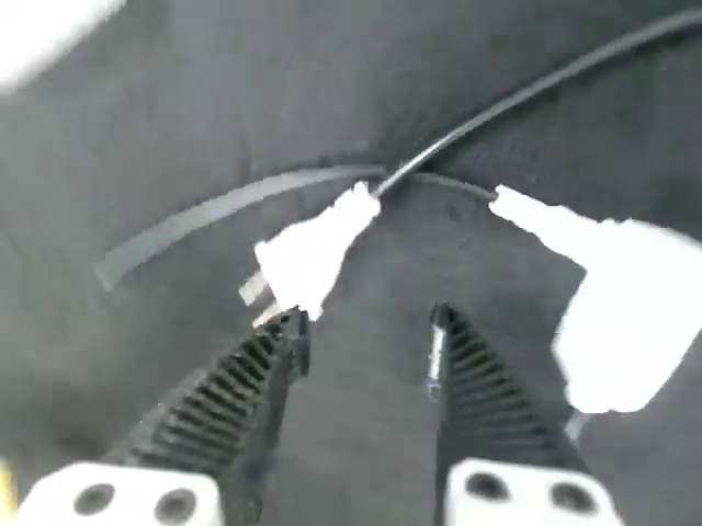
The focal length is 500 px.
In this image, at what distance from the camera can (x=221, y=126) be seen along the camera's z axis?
14.4 centimetres

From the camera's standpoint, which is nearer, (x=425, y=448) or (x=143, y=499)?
(x=143, y=499)

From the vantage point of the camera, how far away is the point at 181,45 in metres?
0.135

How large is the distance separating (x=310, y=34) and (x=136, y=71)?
50 mm

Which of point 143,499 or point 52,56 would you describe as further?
point 52,56

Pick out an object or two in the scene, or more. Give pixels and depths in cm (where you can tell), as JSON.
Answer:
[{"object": "small white two-prong plug", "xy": [308, 255], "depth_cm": 15.3}, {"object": "white rectangular socket block", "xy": [625, 318], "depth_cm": 13.7}, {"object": "thin black cable", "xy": [516, 99]}]

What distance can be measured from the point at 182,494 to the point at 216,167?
9.8cm

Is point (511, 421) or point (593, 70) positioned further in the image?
point (593, 70)

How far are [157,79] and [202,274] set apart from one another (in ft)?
0.202

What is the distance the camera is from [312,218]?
6.05 inches

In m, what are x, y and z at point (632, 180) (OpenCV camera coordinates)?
(0.080, -0.021, 0.140)

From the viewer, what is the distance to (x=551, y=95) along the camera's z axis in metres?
0.133

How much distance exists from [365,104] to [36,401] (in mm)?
173

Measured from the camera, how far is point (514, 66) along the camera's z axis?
0.130 m

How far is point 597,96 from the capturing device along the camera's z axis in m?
0.132

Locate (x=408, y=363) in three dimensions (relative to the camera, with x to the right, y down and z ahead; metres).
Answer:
(0.022, 0.038, 0.174)

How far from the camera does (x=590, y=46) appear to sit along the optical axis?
127 millimetres

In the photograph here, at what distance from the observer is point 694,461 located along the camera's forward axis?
18.1 cm
